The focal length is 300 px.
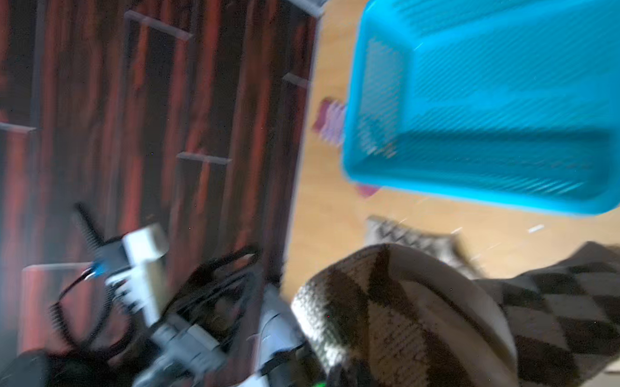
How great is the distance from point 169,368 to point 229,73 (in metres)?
0.592

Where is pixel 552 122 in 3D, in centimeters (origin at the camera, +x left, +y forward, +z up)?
(-28.0, 33.0, 7.5)

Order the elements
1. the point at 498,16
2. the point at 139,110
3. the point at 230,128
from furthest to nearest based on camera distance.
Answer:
the point at 230,128 > the point at 139,110 > the point at 498,16

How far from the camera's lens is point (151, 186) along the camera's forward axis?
665 mm

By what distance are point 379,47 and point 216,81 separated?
15.48 inches

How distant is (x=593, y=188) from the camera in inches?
9.44

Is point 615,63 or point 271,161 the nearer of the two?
point 615,63

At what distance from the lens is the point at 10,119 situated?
0.534 metres

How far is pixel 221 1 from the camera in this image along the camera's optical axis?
68.8 cm

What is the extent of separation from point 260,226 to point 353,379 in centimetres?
74.8

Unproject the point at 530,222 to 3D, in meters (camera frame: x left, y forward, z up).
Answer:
(-0.267, 0.344, -0.033)

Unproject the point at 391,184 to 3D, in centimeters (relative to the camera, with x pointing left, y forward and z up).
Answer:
(-10.7, 38.7, 1.0)

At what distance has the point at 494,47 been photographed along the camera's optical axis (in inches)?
15.43

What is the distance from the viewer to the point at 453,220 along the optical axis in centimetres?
42.2

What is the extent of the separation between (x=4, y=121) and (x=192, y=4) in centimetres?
37.7

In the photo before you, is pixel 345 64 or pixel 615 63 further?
pixel 345 64

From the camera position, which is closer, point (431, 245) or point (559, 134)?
point (559, 134)

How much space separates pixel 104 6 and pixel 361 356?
0.718m

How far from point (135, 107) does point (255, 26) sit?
1.022ft

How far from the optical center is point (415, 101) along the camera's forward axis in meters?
0.485

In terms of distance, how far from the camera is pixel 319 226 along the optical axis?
673 mm

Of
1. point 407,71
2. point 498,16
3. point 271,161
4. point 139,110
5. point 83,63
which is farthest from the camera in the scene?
point 271,161

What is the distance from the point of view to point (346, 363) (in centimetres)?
8.7
